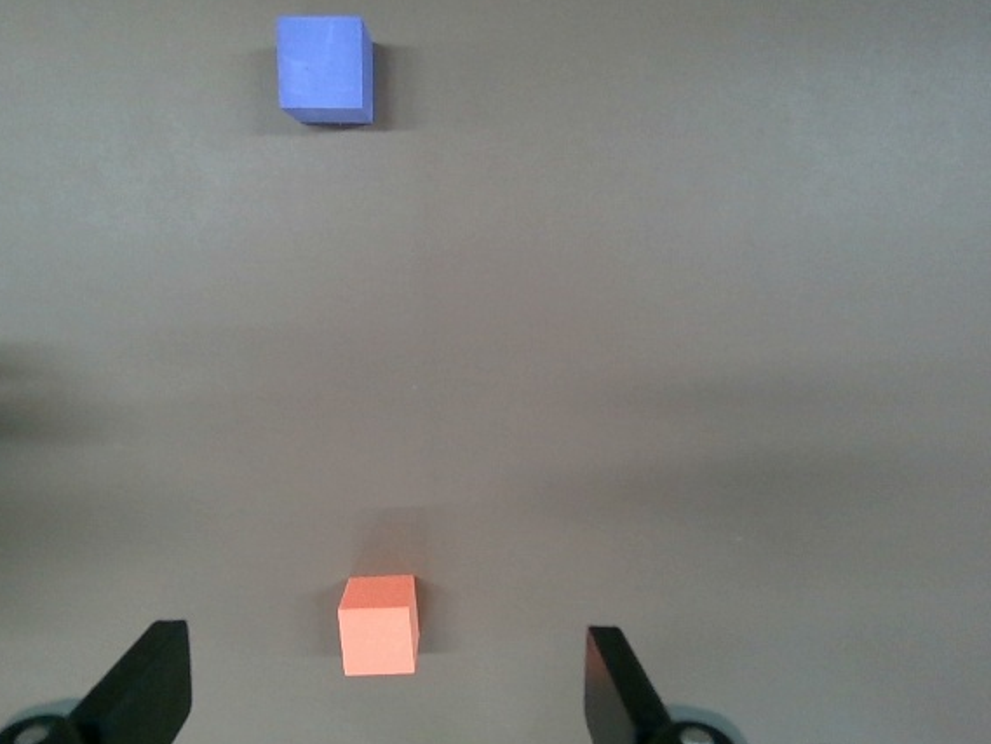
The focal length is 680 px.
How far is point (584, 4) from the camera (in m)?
0.507
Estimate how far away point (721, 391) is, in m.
0.568
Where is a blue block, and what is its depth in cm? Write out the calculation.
Location: (323, 49)
Edges: (279, 69), (371, 69)
Span in pixels = 371 - 279 = 92 px
Physical span ~ 6.4 cm
Depth = focal length * physical span / span in pixels = 680 * 6.4 / 92 = 47.3 cm
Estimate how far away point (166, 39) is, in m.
0.520
